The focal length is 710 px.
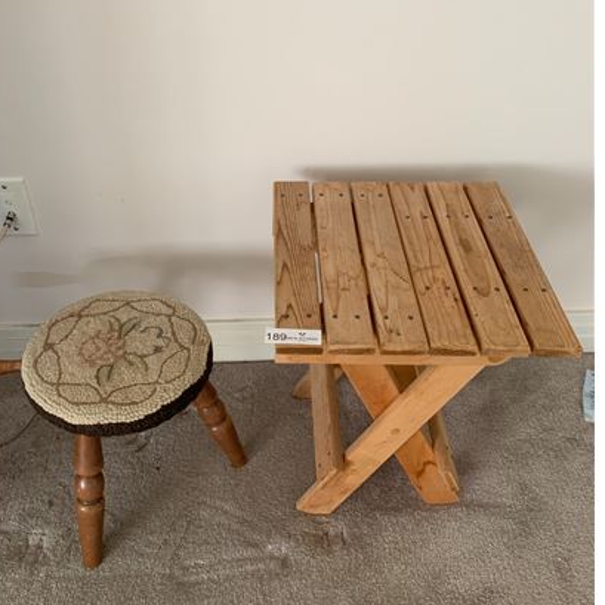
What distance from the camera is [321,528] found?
3.94 feet

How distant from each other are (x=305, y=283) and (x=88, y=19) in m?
0.50

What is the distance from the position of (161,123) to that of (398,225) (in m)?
0.41

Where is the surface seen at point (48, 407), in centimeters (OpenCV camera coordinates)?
(-35, 14, 95)

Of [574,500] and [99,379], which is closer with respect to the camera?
[99,379]

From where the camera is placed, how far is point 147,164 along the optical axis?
1175 mm

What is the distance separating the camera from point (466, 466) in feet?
4.30

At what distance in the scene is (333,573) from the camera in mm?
1146

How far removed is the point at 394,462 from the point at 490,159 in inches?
22.3

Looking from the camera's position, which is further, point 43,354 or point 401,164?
point 401,164

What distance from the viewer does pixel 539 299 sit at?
0.96 metres

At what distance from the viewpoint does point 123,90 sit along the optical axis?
108 cm

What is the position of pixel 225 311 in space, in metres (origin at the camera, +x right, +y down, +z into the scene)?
(-0.16, 0.02, 1.43)

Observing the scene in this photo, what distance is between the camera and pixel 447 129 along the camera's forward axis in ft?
3.84

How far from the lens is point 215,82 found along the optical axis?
1.08 meters

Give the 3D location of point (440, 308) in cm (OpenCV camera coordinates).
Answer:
(18, 1, 94)

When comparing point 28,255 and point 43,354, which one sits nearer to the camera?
point 43,354

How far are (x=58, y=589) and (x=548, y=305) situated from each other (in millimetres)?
857

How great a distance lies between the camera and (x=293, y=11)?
3.32 ft

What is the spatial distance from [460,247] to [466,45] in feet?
1.02

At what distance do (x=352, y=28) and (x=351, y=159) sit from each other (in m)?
0.22
